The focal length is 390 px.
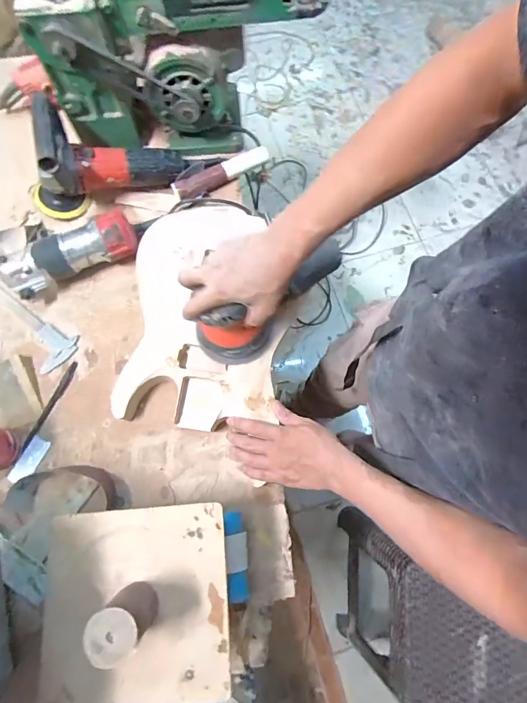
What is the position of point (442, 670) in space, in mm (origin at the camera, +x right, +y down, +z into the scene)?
(343, 613, 740)

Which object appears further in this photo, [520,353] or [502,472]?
[502,472]

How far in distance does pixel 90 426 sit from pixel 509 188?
177.2 centimetres

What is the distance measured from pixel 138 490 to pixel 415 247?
135.2 cm

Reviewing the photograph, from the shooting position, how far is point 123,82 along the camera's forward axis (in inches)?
23.72

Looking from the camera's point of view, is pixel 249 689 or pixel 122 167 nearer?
pixel 249 689

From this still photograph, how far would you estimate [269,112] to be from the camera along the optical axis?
1.646 m

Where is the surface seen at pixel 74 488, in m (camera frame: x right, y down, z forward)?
(-0.292, 0.211, 0.595)

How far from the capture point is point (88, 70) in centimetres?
57.7

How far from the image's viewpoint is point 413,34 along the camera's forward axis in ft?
5.968

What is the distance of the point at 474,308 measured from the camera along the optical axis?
0.257 metres

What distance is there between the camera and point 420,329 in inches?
13.37

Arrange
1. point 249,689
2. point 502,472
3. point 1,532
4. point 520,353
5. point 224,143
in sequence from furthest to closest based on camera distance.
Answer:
point 224,143 > point 1,532 > point 249,689 > point 502,472 > point 520,353

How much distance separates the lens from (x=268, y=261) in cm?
42.7

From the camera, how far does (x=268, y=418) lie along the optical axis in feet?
1.908

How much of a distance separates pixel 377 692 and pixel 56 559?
3.920 ft

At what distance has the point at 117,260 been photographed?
66.6 centimetres

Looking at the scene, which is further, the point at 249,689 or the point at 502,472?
the point at 249,689

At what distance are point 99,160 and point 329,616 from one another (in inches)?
52.89

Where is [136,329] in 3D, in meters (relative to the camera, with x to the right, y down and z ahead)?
(-0.220, -0.037, 0.666)

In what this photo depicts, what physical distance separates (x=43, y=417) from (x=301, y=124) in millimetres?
1577

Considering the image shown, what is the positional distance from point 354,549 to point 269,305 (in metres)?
0.936

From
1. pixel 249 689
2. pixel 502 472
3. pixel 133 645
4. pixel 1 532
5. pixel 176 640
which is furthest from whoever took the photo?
pixel 1 532
